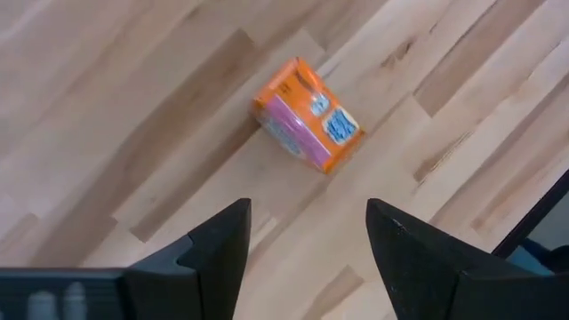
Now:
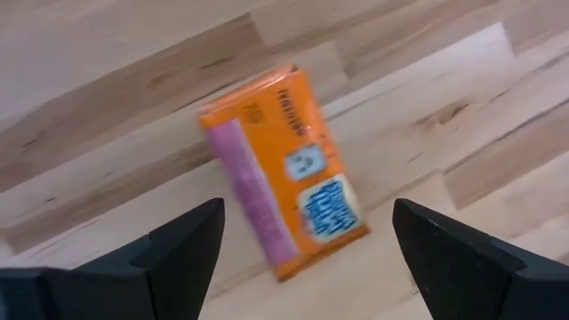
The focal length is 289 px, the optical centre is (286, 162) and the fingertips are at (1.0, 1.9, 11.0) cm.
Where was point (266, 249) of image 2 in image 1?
[313, 158]
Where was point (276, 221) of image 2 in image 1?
[314, 141]
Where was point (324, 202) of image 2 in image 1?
[336, 122]
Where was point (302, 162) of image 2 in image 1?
[318, 105]
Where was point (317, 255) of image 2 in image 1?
[342, 152]
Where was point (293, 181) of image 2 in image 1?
[316, 117]
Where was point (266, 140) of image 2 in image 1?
[295, 100]
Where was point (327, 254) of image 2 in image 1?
[347, 149]
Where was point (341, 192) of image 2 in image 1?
[342, 115]
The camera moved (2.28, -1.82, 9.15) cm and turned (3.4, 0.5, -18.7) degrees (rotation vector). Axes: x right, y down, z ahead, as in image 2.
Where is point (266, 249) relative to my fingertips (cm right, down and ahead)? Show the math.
Match in image 1: (313, 158)
Lens distortion: small
Without the rotation = (313, 158) rotated by (-3.4, -0.5, 18.7) degrees = (308, 183)
Parallax in y = 183 − 249 = -66 px
Pixels from centre = 183 − 162 = 21 px
Depth = (focal length × move down − pixels from centre × move ahead) ÷ parallax = (289 × (-1.82) − 21 × 9.15) ÷ (-66) = (-525.98 − 192.15) ÷ (-66) = -718.13 ÷ (-66) = 10.9 cm
Right of the camera = (x − centre x) × depth ÷ focal length = (266 − 286) × 10.9 ÷ 289 = -0.8 cm
Down from the camera = (y − centre y) × depth ÷ focal length = (249 − 162) × 10.9 ÷ 289 = 3.3 cm
Offset = (right, down, depth) − fingertips = (-0.8, 3.3, 10.9) − (1.0, 1.9, 11.0) = (-1.8, 1.4, -0.1) cm
Would closing now pinch that exact spot? maybe
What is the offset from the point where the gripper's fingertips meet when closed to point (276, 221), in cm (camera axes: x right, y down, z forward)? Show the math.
Match in image 1: (314, 141)
Lens distortion: small
Without the rotation = (314, 141) rotated by (-3.4, -0.5, 18.7) degrees = (314, 168)
Parallax in y = 168 − 221 = -53 px
Pixels from centre = 168 − 162 = 6 px
Depth = (focal length × move down − pixels from centre × move ahead) ÷ parallax = (289 × (-1.82) − 6 × 9.15) ÷ (-53) = (-525.98 − 54.9) ÷ (-53) = -580.88 ÷ (-53) = 11.0 cm
Right of the camera = (x − centre x) × depth ÷ focal length = (276 − 286) × 11.0 ÷ 289 = -0.4 cm
Down from the camera = (y − centre y) × depth ÷ focal length = (221 − 162) × 11.0 ÷ 289 = 2.2 cm
Offset = (right, down, depth) − fingertips = (-0.4, 2.2, 11.0) − (1.0, 1.9, 11.0) = (-1.4, 0.3, 0.0) cm
Would closing now pinch that exact spot? yes
